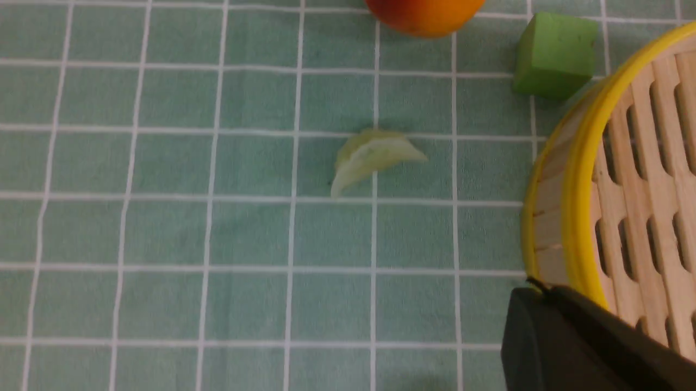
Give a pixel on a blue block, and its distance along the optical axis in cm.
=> Not in view
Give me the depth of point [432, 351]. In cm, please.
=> 27.2
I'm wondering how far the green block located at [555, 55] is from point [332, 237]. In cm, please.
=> 16.0
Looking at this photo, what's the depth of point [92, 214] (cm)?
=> 28.0
